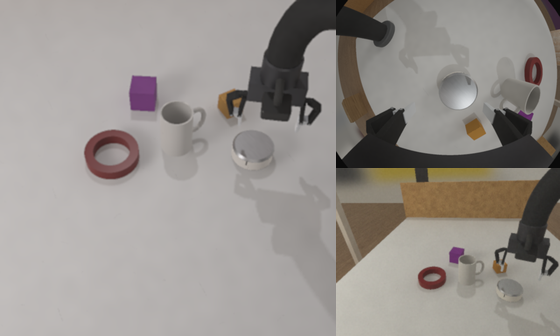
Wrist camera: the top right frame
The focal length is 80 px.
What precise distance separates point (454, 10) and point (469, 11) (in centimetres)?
4.2

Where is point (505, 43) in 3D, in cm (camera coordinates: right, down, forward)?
(16.4, -11.3, 16.9)

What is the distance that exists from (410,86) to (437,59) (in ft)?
0.335

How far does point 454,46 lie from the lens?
0.587 ft

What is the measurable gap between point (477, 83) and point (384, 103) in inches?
12.09

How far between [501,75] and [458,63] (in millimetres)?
124

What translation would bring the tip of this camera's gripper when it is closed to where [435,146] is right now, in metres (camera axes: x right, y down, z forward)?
(-0.051, 0.212, 0.139)

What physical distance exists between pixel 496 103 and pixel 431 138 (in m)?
0.247

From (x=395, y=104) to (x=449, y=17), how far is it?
30.3 centimetres

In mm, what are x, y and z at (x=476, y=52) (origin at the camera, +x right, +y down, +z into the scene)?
(70, -76, 180)

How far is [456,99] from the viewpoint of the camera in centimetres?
16.9

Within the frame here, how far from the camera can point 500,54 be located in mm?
177

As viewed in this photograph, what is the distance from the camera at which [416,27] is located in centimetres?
16.9

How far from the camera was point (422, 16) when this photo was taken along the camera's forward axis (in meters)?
0.161

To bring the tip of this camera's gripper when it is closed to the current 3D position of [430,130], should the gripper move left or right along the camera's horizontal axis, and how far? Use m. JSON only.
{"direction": "left", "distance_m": 0.059}

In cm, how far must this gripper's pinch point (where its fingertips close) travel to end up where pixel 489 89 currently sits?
14.0

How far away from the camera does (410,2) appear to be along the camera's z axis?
146 millimetres

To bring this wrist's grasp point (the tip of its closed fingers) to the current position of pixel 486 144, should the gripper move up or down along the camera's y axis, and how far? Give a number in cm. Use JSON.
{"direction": "down", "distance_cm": 22.0}

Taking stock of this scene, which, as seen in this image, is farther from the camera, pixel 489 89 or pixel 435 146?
pixel 435 146

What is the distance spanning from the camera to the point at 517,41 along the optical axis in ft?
0.533

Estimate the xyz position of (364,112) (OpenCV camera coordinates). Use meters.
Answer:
(-1.998, 0.683, 1.109)

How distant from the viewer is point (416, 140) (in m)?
0.251

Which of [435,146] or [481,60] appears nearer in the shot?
[481,60]

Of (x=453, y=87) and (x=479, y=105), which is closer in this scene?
(x=453, y=87)

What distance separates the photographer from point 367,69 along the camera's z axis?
0.646 feet
